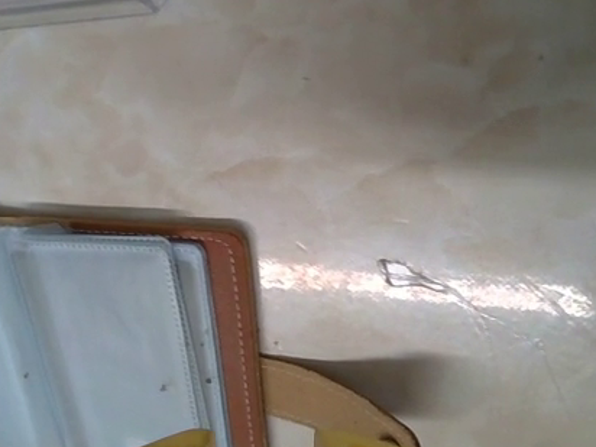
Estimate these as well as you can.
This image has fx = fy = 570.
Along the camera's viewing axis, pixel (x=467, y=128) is 12.9 cm out.
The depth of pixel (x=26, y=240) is 16.7 cm.
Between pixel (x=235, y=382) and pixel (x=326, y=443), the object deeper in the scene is pixel (x=235, y=382).
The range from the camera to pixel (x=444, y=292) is 14.6 cm.
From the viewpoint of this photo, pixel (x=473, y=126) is 12.9 cm away.
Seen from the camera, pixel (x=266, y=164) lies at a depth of 14.7 cm.
